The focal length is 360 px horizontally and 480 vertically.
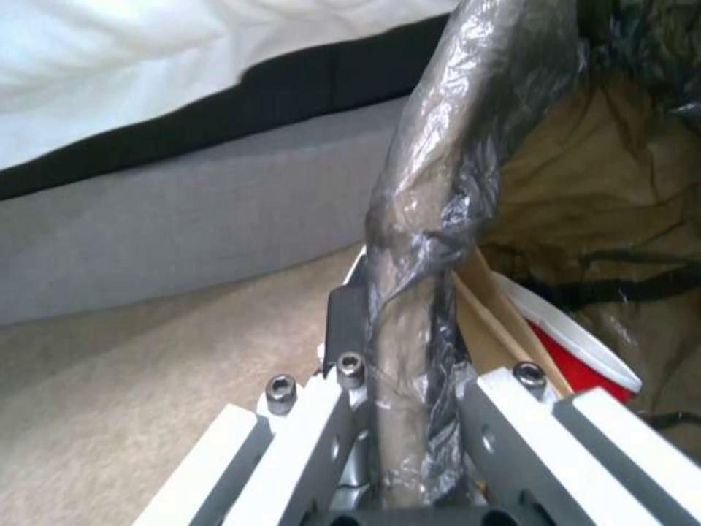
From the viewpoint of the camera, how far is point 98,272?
0.370 metres

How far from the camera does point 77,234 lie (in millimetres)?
331

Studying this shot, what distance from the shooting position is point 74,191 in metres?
0.313

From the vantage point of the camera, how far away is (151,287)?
413mm
